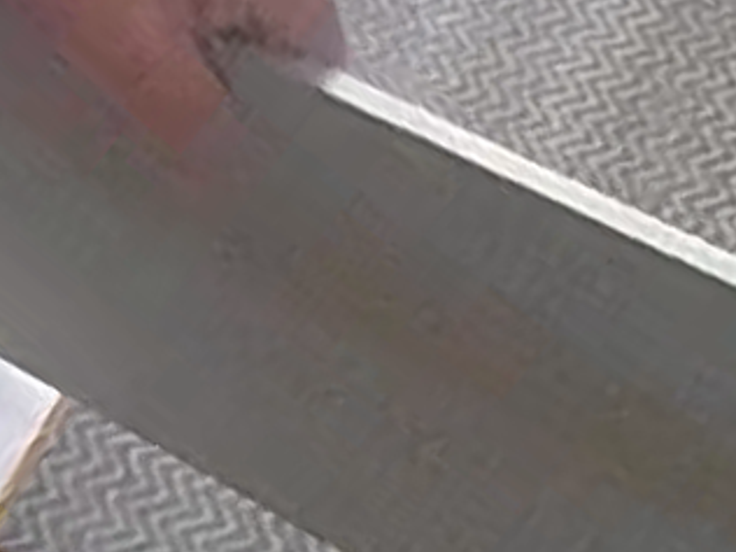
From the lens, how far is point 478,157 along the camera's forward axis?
0.377 m

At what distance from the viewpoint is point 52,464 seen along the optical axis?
565mm

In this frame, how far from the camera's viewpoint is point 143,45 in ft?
1.263

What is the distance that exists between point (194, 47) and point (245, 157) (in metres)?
0.042

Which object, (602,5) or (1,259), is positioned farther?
(602,5)

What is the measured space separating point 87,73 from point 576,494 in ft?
0.586

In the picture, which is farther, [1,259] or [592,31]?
[592,31]

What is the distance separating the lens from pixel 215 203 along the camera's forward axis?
1.389 feet

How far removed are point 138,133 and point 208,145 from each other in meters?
0.021

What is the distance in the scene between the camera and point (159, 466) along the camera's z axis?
0.570 meters

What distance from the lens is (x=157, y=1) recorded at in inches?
14.63

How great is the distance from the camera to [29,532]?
54.9 centimetres

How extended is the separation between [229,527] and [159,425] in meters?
0.065

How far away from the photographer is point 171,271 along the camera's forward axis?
0.459 metres

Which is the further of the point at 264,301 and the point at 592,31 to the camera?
the point at 592,31

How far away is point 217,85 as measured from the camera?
1.271ft

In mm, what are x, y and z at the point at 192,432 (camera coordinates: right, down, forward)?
(-58, 52, 513)

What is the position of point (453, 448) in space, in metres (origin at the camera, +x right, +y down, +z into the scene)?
(0.024, 0.050, 0.452)

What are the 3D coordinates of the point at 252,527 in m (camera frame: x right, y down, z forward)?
(-0.042, 0.093, 0.566)

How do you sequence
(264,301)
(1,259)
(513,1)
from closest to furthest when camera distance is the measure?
(264,301) → (1,259) → (513,1)

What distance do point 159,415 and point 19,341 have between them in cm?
5.8

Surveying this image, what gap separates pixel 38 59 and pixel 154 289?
87 millimetres

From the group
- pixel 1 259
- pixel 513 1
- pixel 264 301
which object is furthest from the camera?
pixel 513 1
